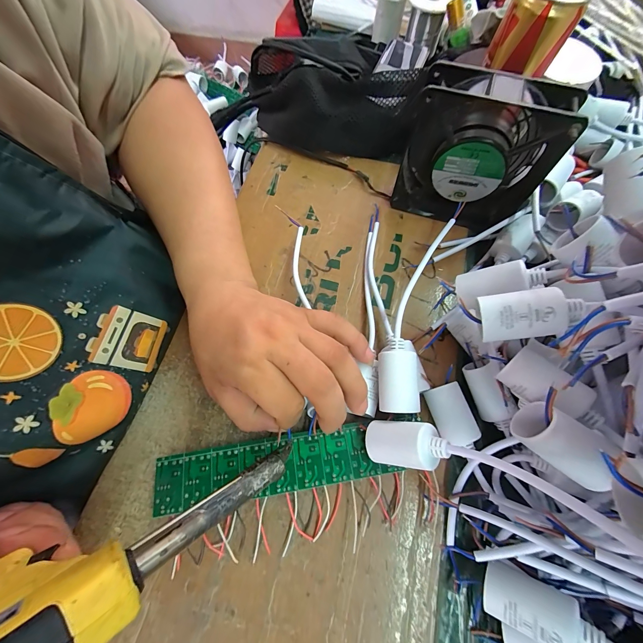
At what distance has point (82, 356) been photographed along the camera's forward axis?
0.648 ft

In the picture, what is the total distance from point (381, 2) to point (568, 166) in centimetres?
34.7

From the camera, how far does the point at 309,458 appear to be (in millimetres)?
216

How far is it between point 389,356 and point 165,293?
19.5cm

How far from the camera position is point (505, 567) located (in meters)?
0.180

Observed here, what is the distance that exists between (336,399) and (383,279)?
154 mm

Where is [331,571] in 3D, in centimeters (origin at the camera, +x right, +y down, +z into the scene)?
(0.7, 17.3, 20.0)

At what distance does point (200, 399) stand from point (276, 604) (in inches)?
6.01

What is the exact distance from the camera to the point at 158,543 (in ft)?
0.457

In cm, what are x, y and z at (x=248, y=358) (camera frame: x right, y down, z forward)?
(-4.5, 2.3, 17.5)

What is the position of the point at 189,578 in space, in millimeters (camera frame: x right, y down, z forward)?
(-92, 178, 199)

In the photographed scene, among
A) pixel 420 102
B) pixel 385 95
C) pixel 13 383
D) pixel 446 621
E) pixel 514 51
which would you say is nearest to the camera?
pixel 13 383

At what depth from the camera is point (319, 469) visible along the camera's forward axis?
0.697ft

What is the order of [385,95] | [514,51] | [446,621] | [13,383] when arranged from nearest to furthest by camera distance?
[13,383] → [446,621] → [514,51] → [385,95]

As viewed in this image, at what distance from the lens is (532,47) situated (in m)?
0.250

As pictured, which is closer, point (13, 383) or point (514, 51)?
point (13, 383)

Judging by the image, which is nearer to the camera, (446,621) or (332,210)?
(446,621)

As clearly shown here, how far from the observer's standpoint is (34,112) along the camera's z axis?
15.3cm

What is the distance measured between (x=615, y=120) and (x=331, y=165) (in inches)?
12.53

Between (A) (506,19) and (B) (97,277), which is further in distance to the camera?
(A) (506,19)

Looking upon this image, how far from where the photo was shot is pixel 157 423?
238mm

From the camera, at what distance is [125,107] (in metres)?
0.227

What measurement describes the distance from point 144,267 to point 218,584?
0.243 m
